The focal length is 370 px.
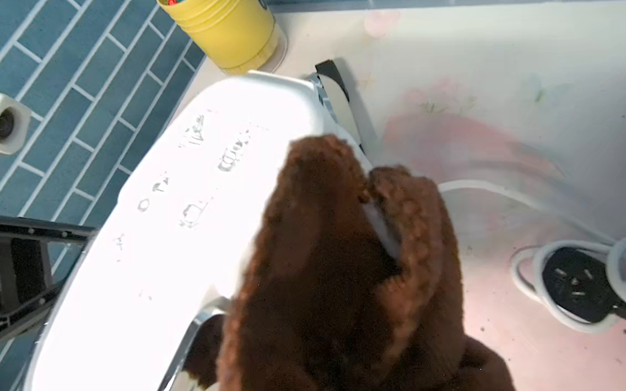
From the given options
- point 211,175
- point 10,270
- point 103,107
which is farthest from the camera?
point 103,107

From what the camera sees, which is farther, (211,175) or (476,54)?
(476,54)

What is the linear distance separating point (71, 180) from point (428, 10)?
575 millimetres

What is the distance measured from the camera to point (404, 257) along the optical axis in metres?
0.080

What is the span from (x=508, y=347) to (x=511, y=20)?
1.088ft

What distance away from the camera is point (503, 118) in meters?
0.378

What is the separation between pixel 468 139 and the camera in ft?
1.264

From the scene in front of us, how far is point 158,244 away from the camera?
0.168 metres

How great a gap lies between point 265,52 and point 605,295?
1.511 ft

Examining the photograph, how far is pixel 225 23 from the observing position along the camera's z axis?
1.527 feet

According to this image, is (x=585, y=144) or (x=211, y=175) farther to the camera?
(x=585, y=144)

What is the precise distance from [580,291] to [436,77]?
0.255 metres

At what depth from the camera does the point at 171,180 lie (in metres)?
0.180

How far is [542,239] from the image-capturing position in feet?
1.053

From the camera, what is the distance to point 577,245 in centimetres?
28.4

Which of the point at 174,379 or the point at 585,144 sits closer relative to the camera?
the point at 174,379

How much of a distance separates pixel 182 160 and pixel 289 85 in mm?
64

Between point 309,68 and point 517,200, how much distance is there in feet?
1.056

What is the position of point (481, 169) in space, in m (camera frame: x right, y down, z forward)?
(0.168, -0.025, 0.367)

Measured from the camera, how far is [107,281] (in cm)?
17.4

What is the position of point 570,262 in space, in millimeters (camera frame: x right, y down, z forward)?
(191, 45, 279)

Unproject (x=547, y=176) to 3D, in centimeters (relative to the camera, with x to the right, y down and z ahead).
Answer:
(21.5, -1.7, 33.9)

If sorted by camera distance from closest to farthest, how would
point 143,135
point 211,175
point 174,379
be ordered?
point 174,379
point 211,175
point 143,135
